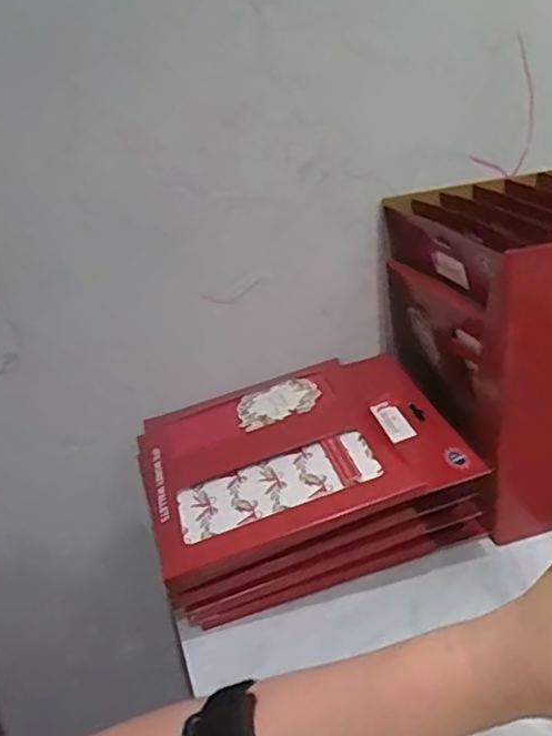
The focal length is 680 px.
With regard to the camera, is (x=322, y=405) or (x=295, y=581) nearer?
(x=295, y=581)

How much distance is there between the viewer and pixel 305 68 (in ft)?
1.758

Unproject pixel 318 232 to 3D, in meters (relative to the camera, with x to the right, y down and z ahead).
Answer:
(0.039, -0.124, 0.620)

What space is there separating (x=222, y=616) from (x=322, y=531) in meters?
0.098

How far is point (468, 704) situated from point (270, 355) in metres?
0.430

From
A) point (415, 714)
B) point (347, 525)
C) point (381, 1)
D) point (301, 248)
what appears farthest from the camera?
point (301, 248)

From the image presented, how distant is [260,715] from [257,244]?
0.384 metres

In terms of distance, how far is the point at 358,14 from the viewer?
1.730 ft

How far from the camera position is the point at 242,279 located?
0.609 meters

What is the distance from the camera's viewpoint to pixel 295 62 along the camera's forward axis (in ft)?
1.721

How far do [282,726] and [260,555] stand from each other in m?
0.162

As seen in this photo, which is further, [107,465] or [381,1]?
[107,465]

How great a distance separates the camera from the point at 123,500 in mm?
656

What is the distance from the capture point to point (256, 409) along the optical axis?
22.67 inches

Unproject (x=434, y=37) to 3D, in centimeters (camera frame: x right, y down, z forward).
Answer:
(14.5, -30.3, 61.5)

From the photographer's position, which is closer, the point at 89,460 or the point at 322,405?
the point at 322,405

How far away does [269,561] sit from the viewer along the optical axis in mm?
481

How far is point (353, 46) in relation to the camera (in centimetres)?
55.9

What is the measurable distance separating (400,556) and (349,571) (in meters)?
0.043

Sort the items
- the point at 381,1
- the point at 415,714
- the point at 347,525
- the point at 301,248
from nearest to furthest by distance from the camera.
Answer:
the point at 415,714, the point at 347,525, the point at 381,1, the point at 301,248

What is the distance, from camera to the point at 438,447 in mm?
510

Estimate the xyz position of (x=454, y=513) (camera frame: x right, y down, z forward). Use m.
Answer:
(0.138, 0.113, 0.526)

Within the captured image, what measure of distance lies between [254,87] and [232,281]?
6.79 inches
